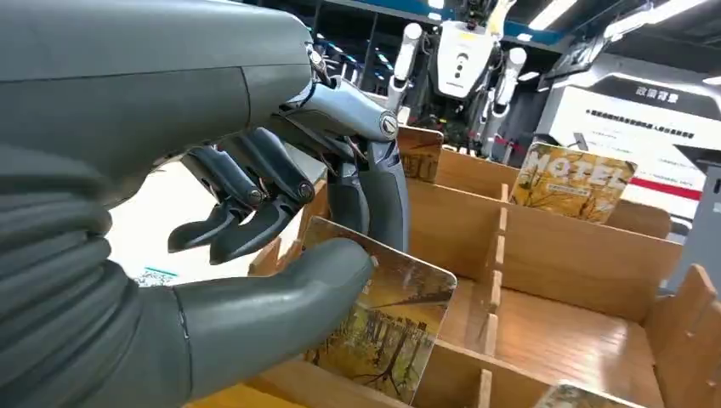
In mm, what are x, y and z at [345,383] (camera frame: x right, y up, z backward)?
(-4, -55, -114)

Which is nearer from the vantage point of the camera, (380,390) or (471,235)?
(380,390)

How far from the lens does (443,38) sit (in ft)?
6.24

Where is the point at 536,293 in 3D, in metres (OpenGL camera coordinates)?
(0.099, -0.049, -0.205)

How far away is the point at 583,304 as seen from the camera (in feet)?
0.66

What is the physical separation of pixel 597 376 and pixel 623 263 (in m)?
0.06

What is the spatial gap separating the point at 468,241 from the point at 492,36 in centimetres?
196.0

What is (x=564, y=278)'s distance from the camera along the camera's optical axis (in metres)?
0.20

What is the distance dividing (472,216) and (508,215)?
0.74 inches

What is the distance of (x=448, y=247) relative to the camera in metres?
0.21

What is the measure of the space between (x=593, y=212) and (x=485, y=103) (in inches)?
80.62

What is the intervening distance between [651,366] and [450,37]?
6.526 feet

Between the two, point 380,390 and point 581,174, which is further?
point 581,174

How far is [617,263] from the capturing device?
0.19 metres

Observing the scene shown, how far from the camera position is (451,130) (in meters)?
2.09

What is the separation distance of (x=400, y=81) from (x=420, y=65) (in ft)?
0.57

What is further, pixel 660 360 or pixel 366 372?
pixel 660 360

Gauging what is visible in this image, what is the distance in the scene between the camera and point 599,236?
0.621 feet

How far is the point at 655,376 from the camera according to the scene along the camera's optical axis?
171 millimetres

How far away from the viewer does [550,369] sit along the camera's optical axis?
165mm

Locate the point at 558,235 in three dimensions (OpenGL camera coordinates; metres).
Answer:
(0.105, -0.016, -0.194)
